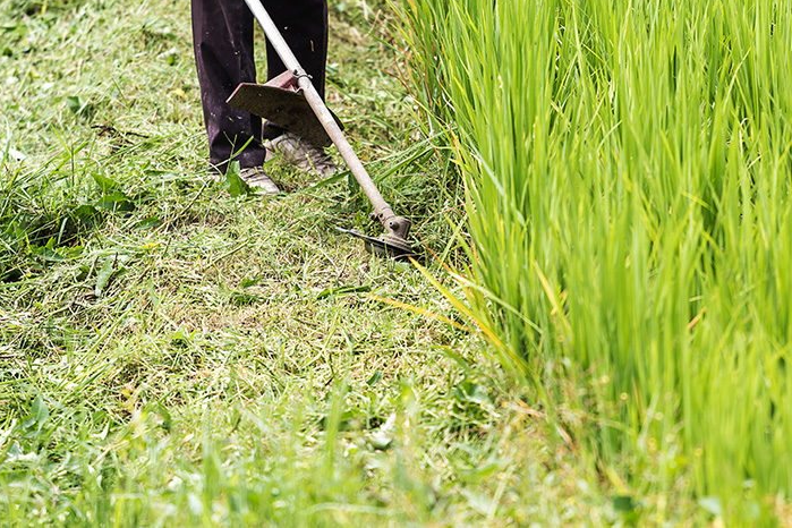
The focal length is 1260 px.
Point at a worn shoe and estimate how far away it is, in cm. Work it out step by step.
Pixel: (300, 154)
Edge pixels: (264, 141), (337, 170)
Apparent span = sqrt((337 - 264)^2 + (170 - 141)^2) = 79 px
Physical span ≈ 23.0 cm
Distance from the camera = focal length * physical span / apparent span = 1260 * 23.0 / 79 = 366.8 cm
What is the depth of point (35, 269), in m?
3.34
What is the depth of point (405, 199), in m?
3.41
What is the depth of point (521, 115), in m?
2.78
